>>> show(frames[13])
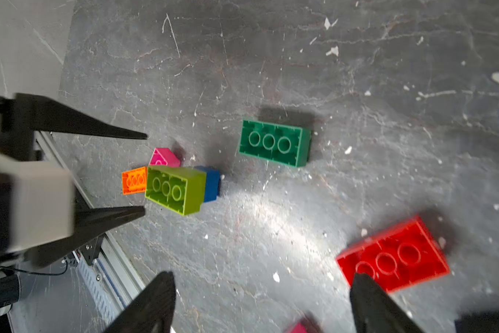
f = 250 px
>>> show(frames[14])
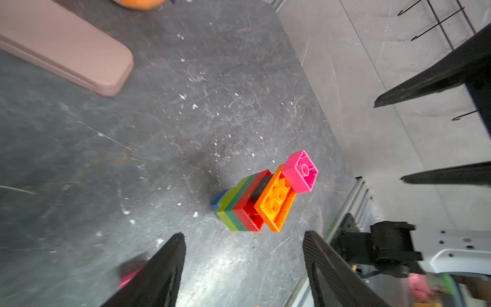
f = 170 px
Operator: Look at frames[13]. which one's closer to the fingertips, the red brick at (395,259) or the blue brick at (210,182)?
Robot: the red brick
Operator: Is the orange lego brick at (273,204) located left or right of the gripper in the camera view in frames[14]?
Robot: right
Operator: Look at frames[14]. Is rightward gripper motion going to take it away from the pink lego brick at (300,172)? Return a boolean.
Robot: false
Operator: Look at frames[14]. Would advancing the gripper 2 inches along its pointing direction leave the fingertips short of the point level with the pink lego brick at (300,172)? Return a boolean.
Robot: true
